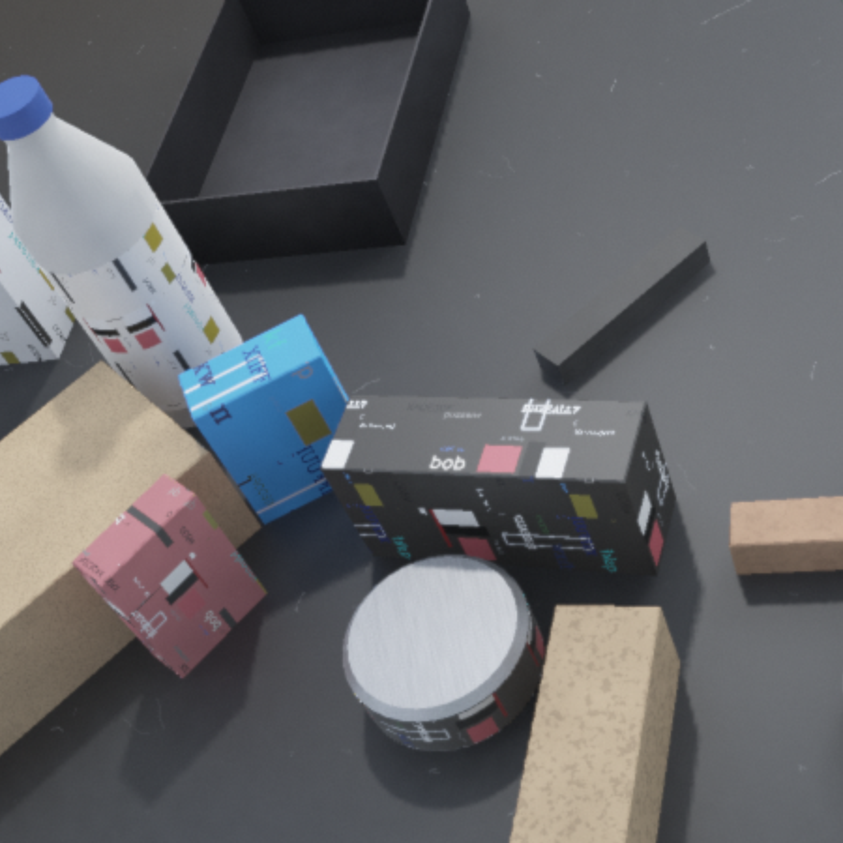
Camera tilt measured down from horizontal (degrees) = 45
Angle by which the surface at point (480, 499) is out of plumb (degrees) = 0
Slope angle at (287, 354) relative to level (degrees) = 0
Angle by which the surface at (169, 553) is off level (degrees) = 90
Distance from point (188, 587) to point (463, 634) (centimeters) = 13.9
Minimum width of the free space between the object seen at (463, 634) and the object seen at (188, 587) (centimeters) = 7.3
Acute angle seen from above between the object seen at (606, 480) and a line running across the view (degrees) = 18
